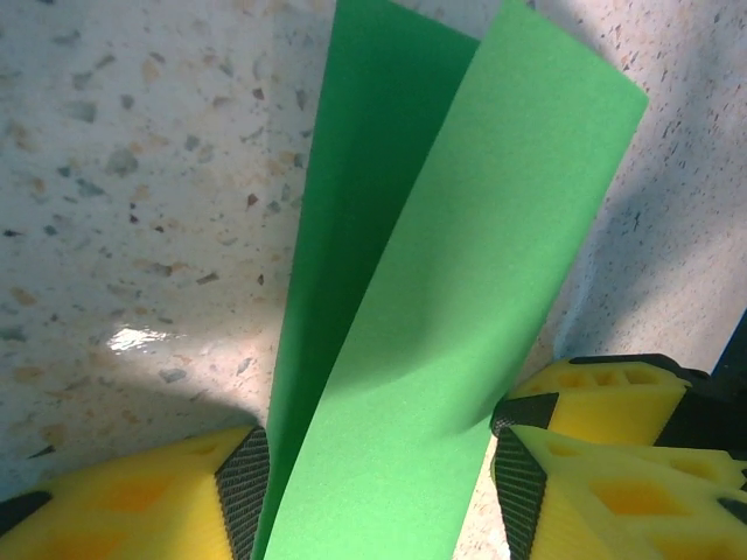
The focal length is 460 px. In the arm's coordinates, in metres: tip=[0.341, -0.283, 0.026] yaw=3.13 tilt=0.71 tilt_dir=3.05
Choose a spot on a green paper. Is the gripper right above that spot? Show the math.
Green paper: at (530, 145)
Going straight down, the gripper lands at: (340, 408)
Offset right in the picture ≈ 0.051 m
Offset up in the picture ≈ 0.052 m
Picture right, in the arm's axes = (cos(yaw), sin(yaw)) = (cos(3.13), sin(3.13)) = (-1.000, 0.012)
Picture up, in the arm's axes = (-sin(yaw), cos(yaw)) = (-0.012, -1.000)
Move = offset right × picture right + offset up × picture up = 0.051 × (-1.000, 0.012) + 0.052 × (-0.012, -1.000) = (-0.052, -0.051) m
Target = tip + move = (0.341, -0.283) + (-0.052, -0.051) = (0.289, -0.334) m
Distance to move = √((-0.052)² + (-0.051)²) = 0.073 m
Lined up (within 0.02 m)? 0.073 ≥ 0.02, so no
